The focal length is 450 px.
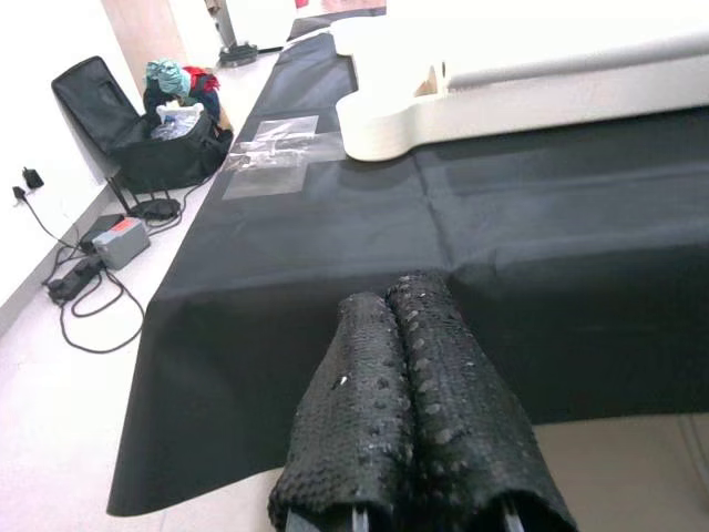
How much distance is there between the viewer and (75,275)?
1669mm

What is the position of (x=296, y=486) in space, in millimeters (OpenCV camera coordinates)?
(-9, 31, 63)

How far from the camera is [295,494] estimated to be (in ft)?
0.208

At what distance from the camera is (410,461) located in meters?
0.059

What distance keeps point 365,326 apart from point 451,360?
0.050 feet

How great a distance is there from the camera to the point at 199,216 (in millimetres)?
339

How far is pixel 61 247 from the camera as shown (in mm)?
1803

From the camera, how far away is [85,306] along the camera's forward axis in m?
1.580

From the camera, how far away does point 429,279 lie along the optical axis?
99 mm

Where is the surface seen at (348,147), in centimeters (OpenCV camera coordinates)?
(-0.9, -9.8, 37.3)

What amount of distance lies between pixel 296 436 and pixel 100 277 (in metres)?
1.914

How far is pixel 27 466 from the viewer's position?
3.606 ft

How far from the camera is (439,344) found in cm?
6.9

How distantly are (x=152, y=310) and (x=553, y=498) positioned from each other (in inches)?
9.85

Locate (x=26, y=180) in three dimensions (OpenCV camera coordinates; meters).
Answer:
(-1.230, -0.319, 1.656)
